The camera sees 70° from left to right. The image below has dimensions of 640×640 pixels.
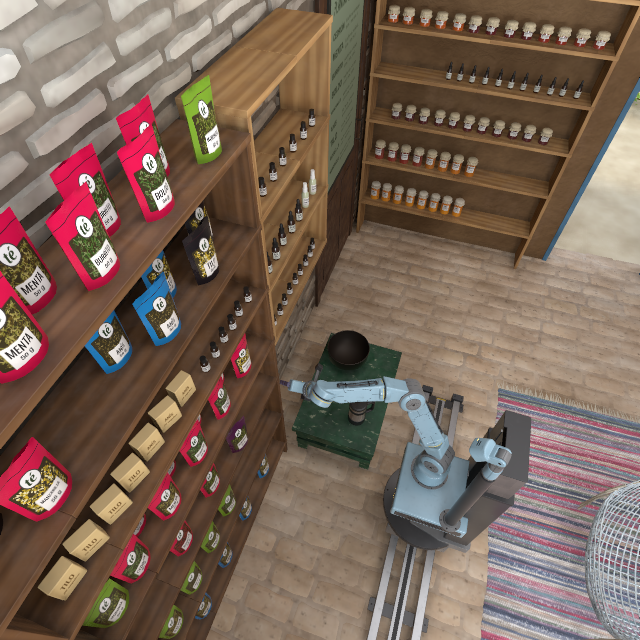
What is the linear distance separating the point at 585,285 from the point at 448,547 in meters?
2.489

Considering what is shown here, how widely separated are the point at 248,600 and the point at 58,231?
221.4 centimetres

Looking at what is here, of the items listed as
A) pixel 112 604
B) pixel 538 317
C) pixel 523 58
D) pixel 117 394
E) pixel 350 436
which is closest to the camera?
pixel 117 394

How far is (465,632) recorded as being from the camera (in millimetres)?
2224

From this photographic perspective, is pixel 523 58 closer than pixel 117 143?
No

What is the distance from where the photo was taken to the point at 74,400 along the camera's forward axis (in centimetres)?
103.0

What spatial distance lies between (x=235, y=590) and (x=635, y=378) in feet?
9.496

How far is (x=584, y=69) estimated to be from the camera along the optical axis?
274.7 cm

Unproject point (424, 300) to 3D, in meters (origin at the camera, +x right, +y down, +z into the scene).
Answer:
(0.817, -0.152, 3.555)

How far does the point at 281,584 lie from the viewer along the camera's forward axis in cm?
234.4

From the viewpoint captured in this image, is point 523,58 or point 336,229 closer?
point 523,58

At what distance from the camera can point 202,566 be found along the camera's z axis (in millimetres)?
1929

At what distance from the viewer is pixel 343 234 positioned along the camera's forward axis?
372.7 centimetres

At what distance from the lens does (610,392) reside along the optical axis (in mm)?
3060

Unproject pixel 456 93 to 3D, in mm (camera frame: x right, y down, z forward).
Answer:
(926, -1537, 3086)

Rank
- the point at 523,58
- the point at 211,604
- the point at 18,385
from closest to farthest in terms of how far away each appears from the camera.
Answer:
the point at 18,385
the point at 211,604
the point at 523,58

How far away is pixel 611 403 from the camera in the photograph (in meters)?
3.009

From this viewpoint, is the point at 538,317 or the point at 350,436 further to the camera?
the point at 538,317

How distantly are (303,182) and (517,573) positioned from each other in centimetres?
226.9

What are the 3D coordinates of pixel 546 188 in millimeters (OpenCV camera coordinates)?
(1630, -946, 3272)

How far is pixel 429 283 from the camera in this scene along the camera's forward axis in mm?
3668

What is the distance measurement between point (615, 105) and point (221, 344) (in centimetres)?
292.0

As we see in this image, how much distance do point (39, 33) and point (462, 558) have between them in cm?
271.4
